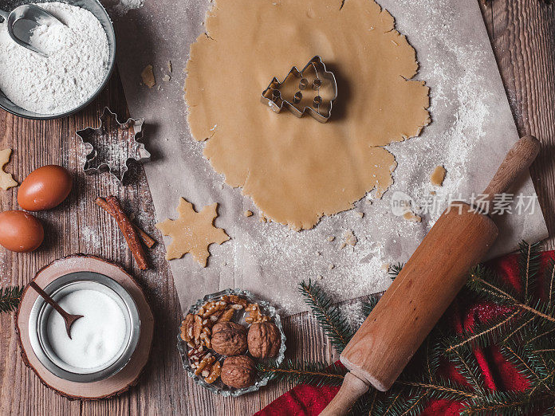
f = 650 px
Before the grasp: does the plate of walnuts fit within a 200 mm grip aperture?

Yes.

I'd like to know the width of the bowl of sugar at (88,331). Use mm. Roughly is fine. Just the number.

114

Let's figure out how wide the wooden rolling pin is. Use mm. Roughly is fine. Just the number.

56

